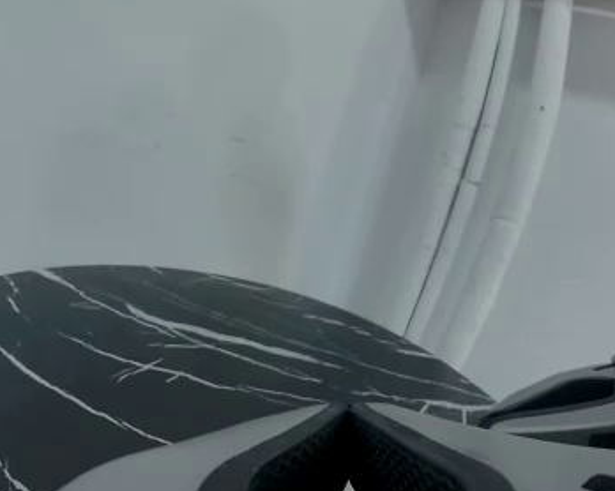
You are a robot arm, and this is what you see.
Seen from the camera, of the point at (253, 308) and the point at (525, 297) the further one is the point at (525, 297).
